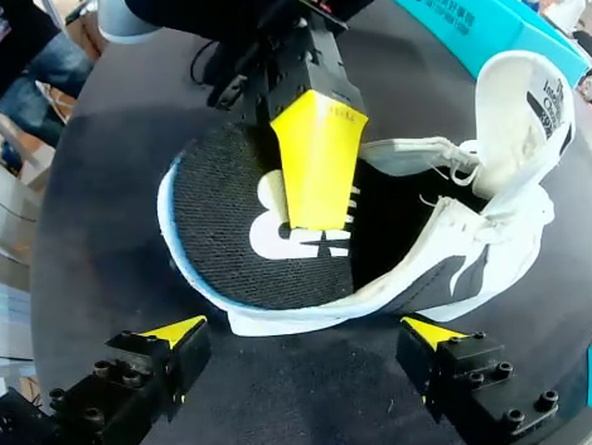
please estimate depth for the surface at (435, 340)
It's roughly 7.9 cm from the lens.
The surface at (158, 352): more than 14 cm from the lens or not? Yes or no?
No
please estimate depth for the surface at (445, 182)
It's about 11.6 cm away.
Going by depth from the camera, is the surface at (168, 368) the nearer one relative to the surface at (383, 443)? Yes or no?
Yes
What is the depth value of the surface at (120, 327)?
17.6 cm from the camera.
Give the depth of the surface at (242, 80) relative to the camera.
Somewhere near 12.4 cm.
